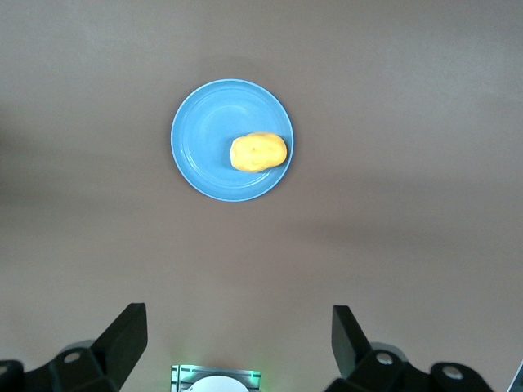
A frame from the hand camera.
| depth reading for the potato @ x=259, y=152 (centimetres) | 49 |
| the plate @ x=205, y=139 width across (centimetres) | 20 |
